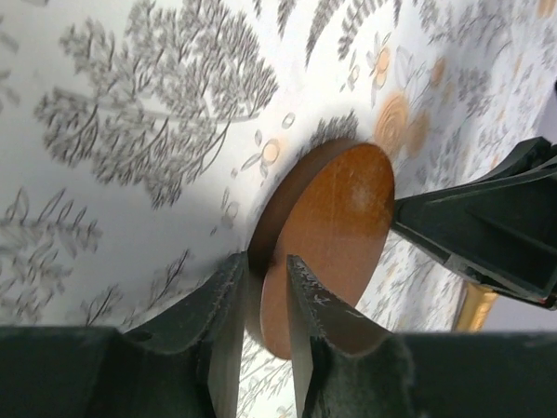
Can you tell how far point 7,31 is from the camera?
Maybe 2.9 in.
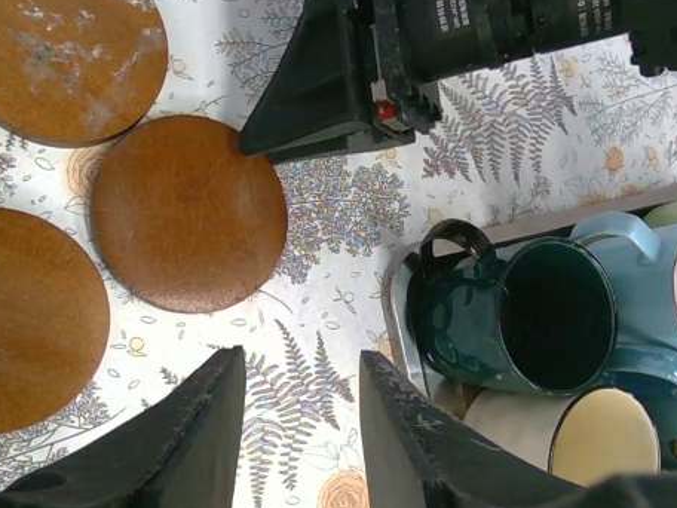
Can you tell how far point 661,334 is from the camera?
Maybe 14.9 in.
